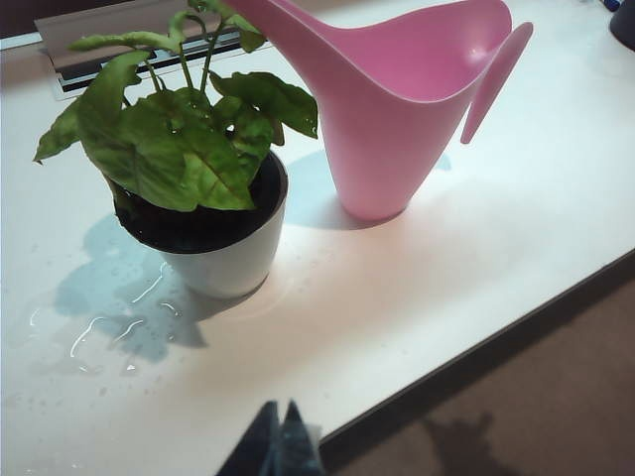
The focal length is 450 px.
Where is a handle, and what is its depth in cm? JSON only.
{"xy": [512, 47], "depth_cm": 38.9}
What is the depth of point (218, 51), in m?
0.72
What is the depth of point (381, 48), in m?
0.42
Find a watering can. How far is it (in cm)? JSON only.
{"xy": [378, 114], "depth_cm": 35.9}
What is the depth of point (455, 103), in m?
0.37
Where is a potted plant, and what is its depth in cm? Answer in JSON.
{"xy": [194, 178], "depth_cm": 26.2}
